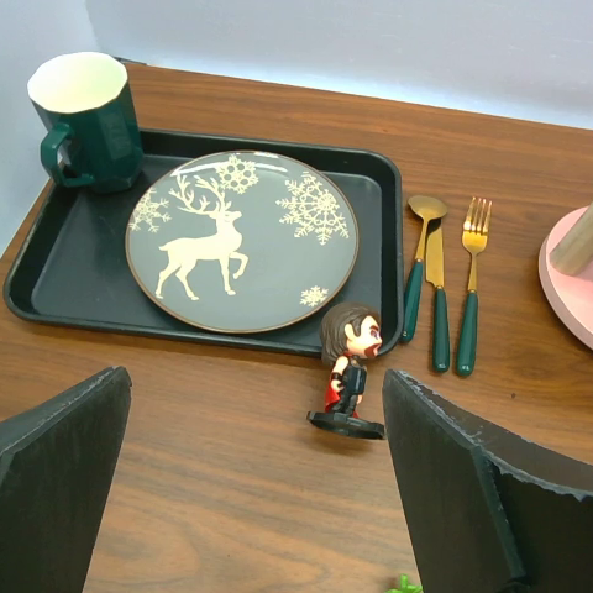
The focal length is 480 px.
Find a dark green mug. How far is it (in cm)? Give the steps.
Position in the image: (80, 93)
Edge pixels: (72, 53), (98, 191)
Span in pixels = sqrt((98 - 72)^2 + (191 - 53)^2) = 140 px
Real span: about 12.4 cm
Depth = focal length * real span / span in pixels = 480 * 12.4 / 140 = 42.5 cm
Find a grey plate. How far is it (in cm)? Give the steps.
Position in the image: (242, 240)
Edge pixels: (126, 242), (357, 242)
Span in pixels = 357 - 126 = 231 px
Real span: about 21.1 cm
Depth = focal length * real span / span in pixels = 480 * 21.1 / 231 = 43.8 cm
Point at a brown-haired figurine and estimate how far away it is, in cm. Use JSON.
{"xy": [350, 324], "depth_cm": 35.2}
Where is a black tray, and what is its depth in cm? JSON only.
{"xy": [69, 278], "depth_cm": 44.1}
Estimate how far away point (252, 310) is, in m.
0.412
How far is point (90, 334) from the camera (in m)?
0.413
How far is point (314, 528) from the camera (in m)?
0.338
